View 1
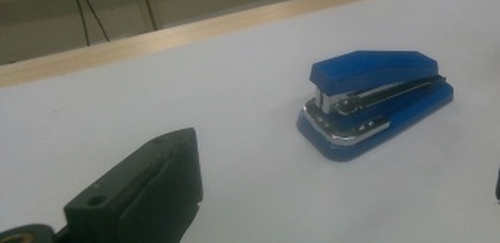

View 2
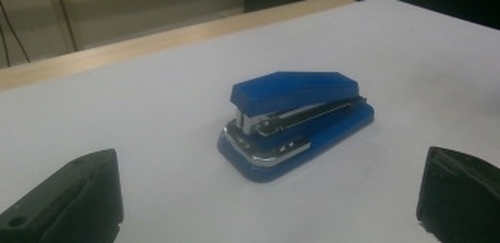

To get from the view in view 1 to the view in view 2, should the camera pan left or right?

right

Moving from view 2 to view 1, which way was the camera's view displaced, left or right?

left

